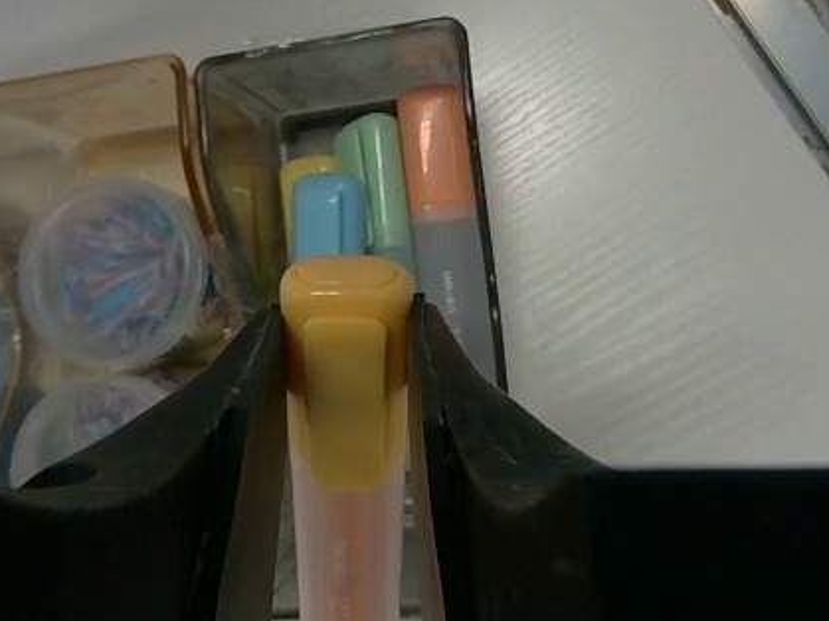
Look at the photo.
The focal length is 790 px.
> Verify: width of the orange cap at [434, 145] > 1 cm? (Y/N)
Y
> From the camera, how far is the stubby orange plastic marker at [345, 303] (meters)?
approx. 0.136 m
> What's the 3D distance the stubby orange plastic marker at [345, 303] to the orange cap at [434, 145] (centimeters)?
approx. 12.6 cm
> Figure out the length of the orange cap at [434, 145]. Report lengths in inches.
approx. 1.6 in
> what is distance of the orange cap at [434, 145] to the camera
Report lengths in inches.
approx. 10.0 in
